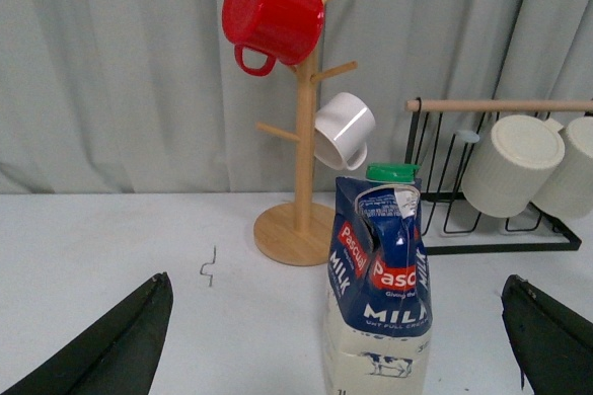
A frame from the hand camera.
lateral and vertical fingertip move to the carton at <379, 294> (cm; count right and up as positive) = [4.2, -10.1]
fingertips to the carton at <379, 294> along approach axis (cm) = 9.8
